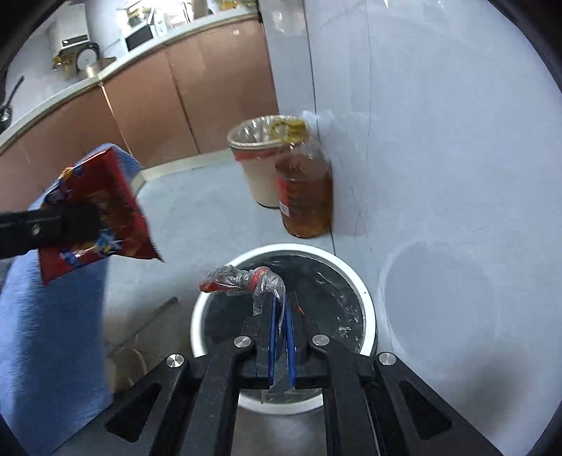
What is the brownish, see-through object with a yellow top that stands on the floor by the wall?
A large bottle
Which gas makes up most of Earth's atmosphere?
Nitrogen
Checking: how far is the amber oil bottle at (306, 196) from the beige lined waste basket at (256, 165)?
19.5 centimetres
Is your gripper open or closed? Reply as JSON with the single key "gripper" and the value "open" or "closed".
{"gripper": "closed"}
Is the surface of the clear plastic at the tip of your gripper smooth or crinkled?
Crinkled
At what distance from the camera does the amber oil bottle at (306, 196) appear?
56.1 centimetres
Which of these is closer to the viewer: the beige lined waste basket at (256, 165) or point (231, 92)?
the beige lined waste basket at (256, 165)
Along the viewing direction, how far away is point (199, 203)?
88.9 centimetres
